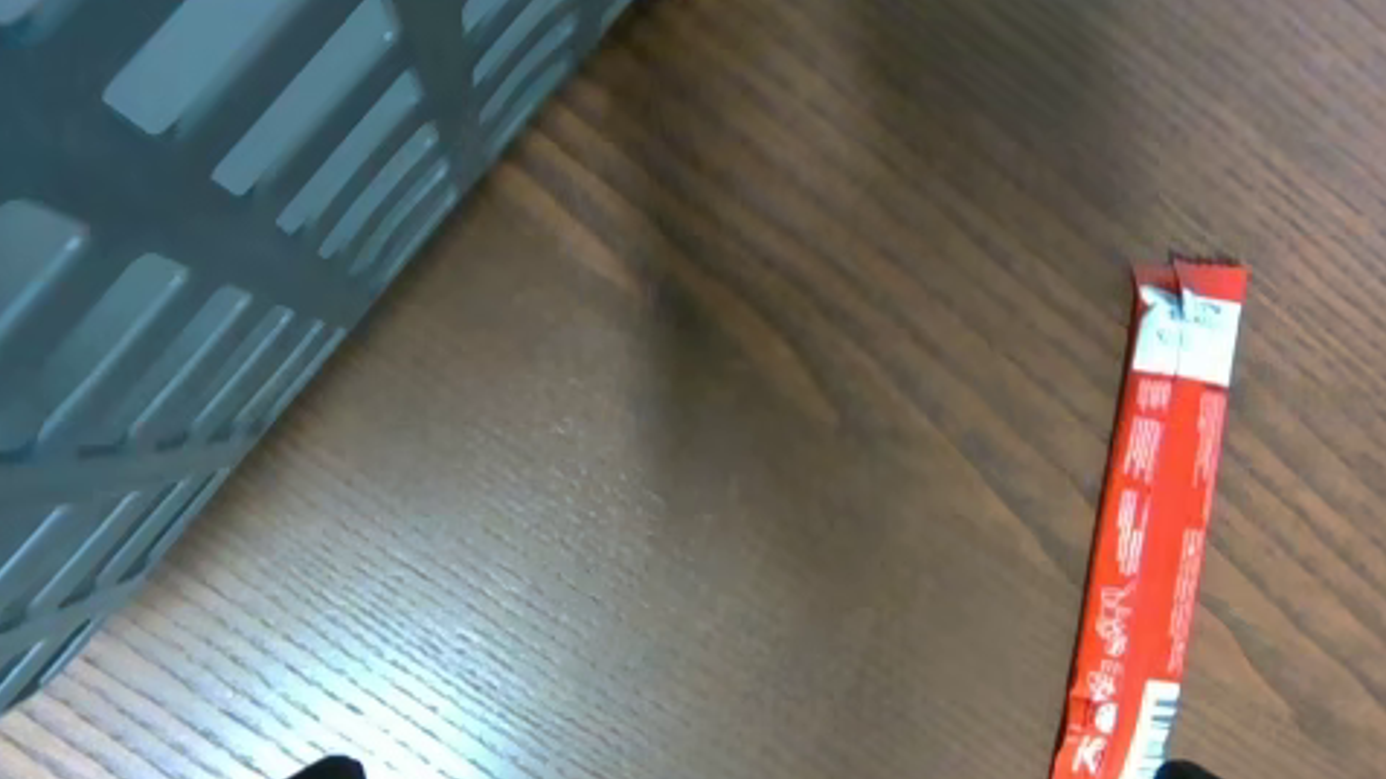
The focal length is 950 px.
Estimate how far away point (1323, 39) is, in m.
0.276
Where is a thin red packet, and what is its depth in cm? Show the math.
Location: (1189, 292)
Edges: (1100, 529), (1203, 546)
Size in pixels = √((1203 - 1100)² + (546 - 529)²) = 104 px
Physical size ≈ 2.9 cm
Depth = focal length · physical size / size in pixels = 950 · 2.9 / 104 = 26.5 cm
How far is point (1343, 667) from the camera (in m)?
0.277
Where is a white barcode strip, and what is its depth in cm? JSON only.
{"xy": [1157, 713], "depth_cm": 25.9}
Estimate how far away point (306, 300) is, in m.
0.169
